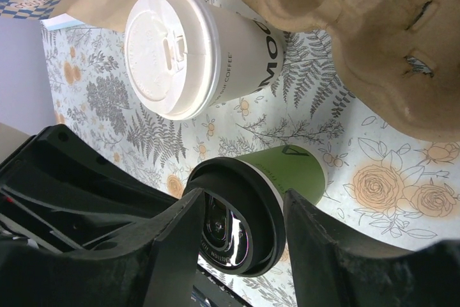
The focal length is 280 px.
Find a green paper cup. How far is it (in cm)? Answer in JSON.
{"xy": [245, 181], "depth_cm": 17.8}
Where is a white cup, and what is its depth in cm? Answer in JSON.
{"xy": [205, 54], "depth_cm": 16.9}
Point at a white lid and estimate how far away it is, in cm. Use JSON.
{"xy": [169, 50], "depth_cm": 18.4}
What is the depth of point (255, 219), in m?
0.17
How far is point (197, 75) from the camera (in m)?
0.17
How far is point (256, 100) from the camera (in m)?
0.29
